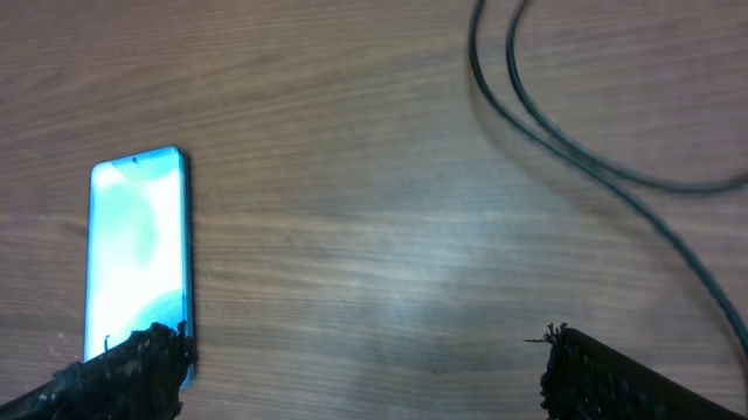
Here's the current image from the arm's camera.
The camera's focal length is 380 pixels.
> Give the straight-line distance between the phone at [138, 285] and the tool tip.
It's 21.3 cm.
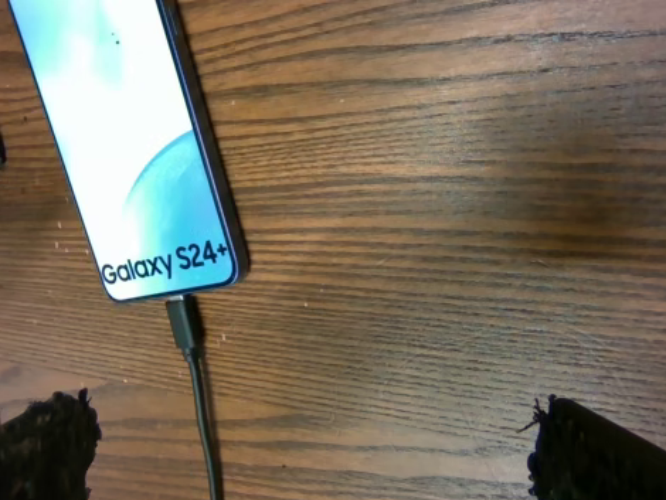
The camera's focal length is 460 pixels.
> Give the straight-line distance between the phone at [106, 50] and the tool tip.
It's 15.1 cm.
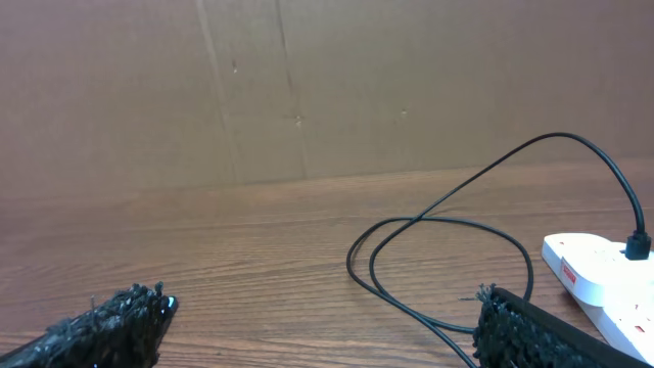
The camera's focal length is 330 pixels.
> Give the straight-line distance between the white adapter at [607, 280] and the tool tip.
It's 28.0 cm.
